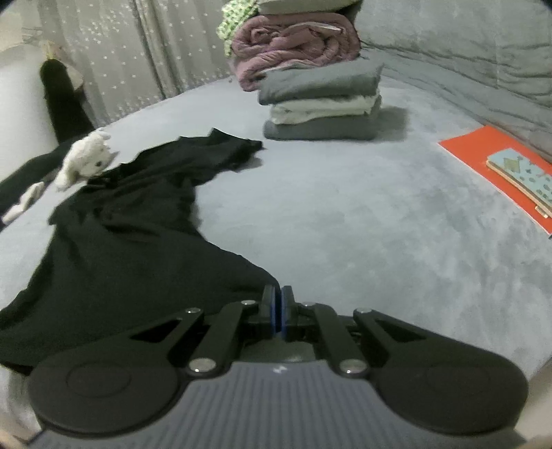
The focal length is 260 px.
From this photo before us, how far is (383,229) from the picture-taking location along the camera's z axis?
0.240 m

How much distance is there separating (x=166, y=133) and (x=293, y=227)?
24.21 inches

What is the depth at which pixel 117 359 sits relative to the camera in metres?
0.052

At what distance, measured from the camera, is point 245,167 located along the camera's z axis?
1.299 feet

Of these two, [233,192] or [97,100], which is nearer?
[233,192]

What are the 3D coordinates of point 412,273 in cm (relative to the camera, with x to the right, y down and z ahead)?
(11.4, 3.7, 19.4)

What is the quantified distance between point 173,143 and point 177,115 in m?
0.416

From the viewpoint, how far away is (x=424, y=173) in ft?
0.950

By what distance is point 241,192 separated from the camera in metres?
0.342

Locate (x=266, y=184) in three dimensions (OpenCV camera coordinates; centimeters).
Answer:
(-1.6, -6.1, 34.4)

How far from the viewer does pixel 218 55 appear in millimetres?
1985

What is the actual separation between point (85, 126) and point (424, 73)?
9.546 ft

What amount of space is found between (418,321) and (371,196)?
15.9 cm

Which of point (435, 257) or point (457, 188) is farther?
point (457, 188)

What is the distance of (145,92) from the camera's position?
2.022 metres

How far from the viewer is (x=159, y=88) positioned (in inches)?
80.24

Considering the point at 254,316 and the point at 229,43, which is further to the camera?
the point at 229,43

